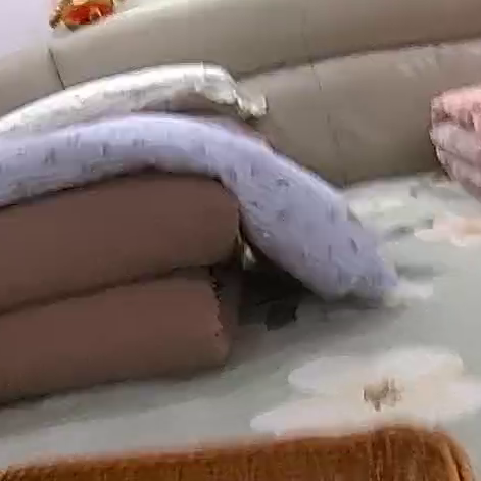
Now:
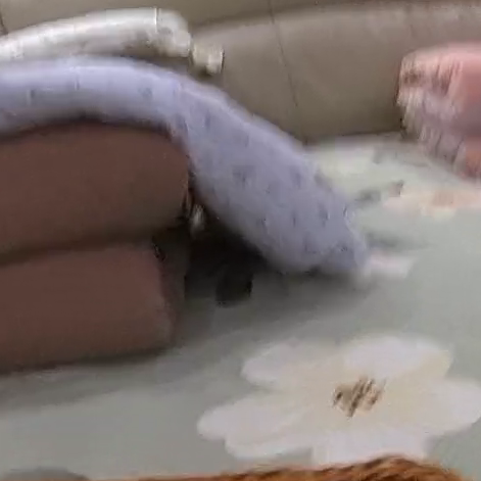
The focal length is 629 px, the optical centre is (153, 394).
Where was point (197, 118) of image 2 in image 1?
[245, 167]
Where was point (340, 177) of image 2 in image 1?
[377, 213]
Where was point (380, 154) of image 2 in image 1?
[415, 191]
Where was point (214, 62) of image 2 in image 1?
[258, 109]
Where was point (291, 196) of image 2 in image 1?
[326, 232]
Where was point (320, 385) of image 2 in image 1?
[353, 388]
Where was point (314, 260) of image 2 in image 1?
[348, 287]
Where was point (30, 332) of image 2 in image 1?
[105, 353]
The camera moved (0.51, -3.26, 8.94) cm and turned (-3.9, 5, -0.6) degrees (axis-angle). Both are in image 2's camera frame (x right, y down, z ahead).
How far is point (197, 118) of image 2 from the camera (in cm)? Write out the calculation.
In image 1: (245, 167)
Lens distortion: too large to triangulate
Depth ≈ 50.7 cm
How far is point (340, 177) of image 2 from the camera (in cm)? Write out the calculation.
In image 1: (377, 213)
Lens distortion: too large to triangulate
Depth ≈ 109.5 cm
